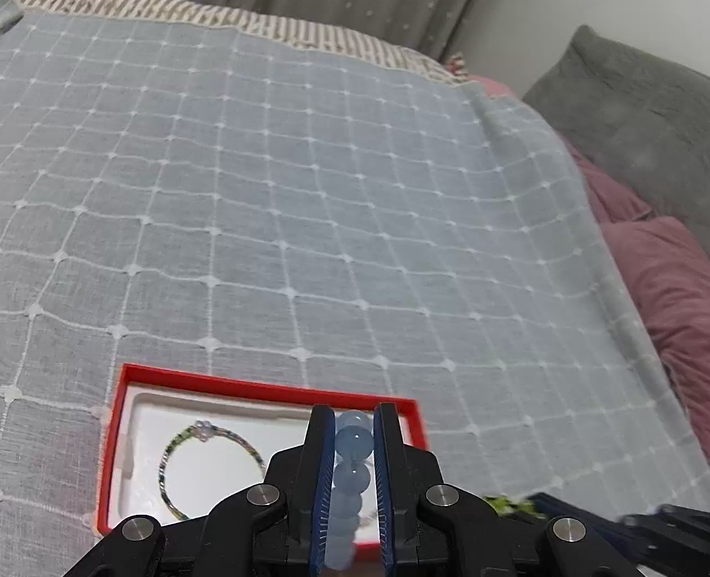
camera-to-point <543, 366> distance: 17 inches.
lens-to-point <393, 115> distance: 28 inches.
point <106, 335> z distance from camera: 10 inches.
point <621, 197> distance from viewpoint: 35 inches.
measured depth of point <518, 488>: 11 inches.
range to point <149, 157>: 18 inches.
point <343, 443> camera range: 5 inches.
